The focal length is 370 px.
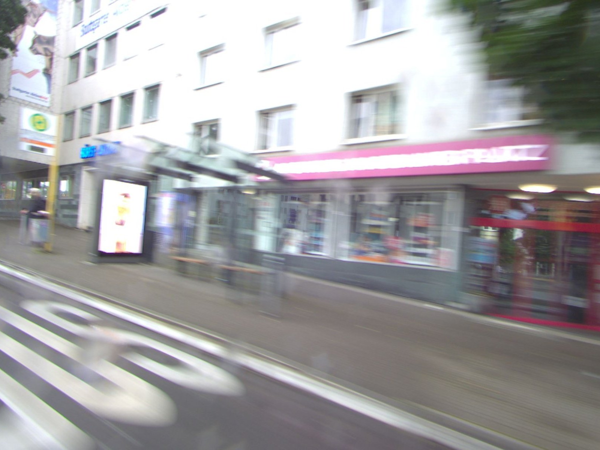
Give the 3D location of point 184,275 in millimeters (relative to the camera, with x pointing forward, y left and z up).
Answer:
(8551, 2648, -1111)

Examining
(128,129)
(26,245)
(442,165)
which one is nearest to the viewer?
(442,165)

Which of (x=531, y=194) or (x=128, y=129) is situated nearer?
(x=531, y=194)

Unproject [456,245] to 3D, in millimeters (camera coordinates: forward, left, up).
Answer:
(8898, -3806, -486)

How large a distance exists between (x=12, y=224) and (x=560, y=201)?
880 inches

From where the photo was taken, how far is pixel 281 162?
11.3 metres

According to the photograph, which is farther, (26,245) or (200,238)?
(200,238)

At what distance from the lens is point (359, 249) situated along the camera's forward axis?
10.6m

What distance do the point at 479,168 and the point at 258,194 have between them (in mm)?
7322

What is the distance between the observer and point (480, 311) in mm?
8210

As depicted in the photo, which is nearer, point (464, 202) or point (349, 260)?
point (464, 202)

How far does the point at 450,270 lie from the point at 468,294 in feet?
2.53

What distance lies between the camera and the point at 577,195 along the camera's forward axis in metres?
9.13

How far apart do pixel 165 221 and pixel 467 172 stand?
734cm

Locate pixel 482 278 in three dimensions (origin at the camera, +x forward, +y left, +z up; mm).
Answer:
(9317, -4679, -1306)

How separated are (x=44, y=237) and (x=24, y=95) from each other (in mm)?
15001

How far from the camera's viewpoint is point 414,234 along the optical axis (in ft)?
32.6

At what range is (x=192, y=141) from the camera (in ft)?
47.3

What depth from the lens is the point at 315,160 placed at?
414 inches

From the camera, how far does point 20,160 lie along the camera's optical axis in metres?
21.0

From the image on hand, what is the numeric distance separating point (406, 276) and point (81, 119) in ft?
62.0

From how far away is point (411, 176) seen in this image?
8919 mm

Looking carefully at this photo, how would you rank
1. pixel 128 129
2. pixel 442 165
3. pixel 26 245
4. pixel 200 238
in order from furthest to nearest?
pixel 128 129 > pixel 200 238 > pixel 26 245 > pixel 442 165
